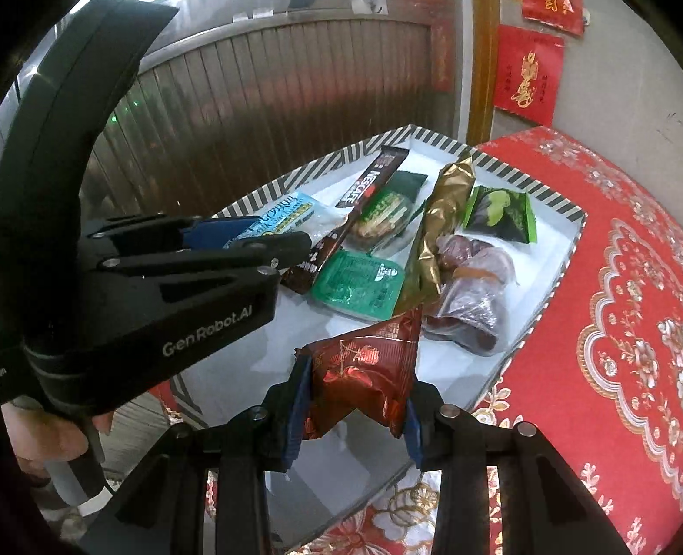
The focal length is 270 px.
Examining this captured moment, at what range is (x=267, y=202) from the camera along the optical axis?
23.1cm

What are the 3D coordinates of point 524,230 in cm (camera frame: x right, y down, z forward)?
(14.6, -4.0, 17.6)

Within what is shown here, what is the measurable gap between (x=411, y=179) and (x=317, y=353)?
0.676 feet

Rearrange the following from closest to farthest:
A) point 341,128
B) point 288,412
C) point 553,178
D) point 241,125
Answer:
point 288,412 < point 553,178 < point 241,125 < point 341,128

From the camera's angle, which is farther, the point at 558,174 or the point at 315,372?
the point at 558,174

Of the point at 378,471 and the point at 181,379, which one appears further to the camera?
the point at 181,379

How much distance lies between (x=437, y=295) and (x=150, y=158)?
380 millimetres

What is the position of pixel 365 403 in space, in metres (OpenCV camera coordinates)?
(0.009, 0.046, 0.090)

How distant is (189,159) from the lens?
0.31m

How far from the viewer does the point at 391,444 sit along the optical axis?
119mm

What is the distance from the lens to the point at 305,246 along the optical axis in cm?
14.7

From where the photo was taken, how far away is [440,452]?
0.193ft

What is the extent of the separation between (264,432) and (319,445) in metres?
0.07

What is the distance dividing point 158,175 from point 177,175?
0.03 meters

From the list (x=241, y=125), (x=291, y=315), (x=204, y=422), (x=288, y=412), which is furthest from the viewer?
(x=241, y=125)

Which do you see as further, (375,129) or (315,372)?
(375,129)

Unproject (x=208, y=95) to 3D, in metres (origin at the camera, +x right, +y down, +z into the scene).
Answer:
(-0.180, -0.248, 0.267)

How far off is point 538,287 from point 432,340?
0.330 feet

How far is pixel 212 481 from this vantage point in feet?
0.34

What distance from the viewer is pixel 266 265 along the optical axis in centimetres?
10.4

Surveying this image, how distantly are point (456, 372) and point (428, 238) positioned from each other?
0.277 feet

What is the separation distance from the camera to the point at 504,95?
0.48 metres

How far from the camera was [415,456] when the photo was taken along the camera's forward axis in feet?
0.21
